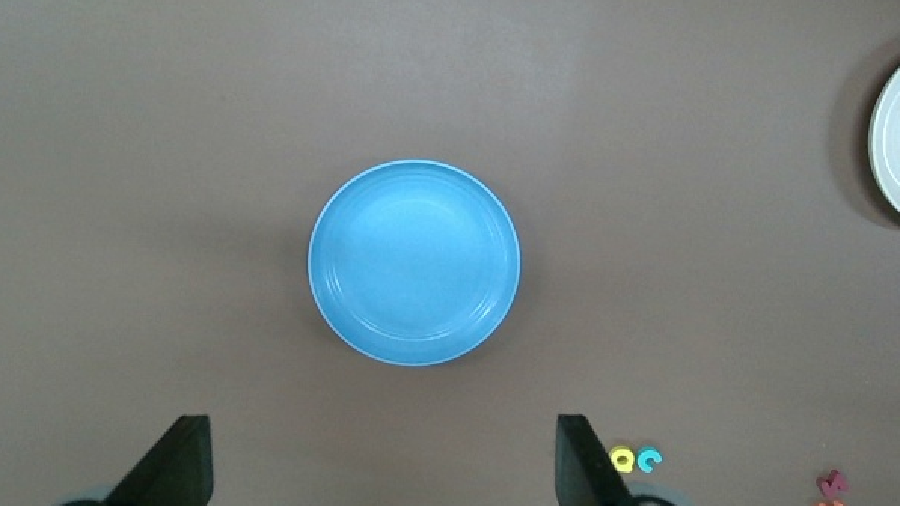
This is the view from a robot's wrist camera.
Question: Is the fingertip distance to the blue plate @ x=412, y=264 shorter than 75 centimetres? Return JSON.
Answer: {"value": true}

